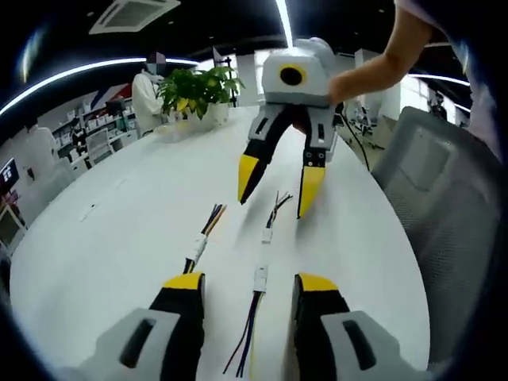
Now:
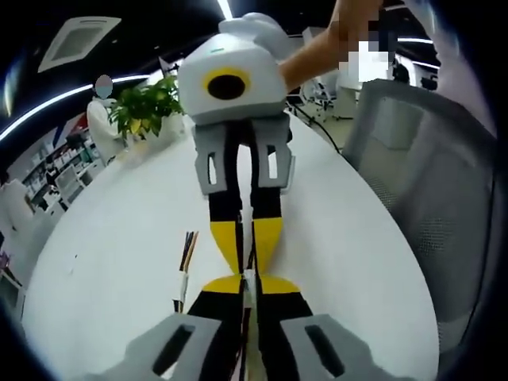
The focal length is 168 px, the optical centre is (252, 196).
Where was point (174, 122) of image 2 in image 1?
[219, 110]
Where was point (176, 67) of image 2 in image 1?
[228, 60]
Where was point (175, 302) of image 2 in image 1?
[188, 260]
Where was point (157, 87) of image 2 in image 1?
[210, 74]
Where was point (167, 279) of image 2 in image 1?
[185, 239]
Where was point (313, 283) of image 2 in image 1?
[326, 272]
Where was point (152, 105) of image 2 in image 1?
[201, 90]
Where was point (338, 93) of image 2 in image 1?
[379, 120]
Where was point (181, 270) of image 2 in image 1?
[202, 233]
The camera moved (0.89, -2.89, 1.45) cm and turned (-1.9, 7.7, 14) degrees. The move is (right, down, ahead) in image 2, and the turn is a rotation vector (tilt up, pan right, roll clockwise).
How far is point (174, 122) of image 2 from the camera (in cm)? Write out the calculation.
Match in image 1: (219, 110)
Lens distortion: too large to triangulate
Depth ≈ 57.8 cm
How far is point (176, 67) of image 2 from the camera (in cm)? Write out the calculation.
Match in image 1: (228, 60)
Lens distortion: too large to triangulate
Depth ≈ 150.4 cm
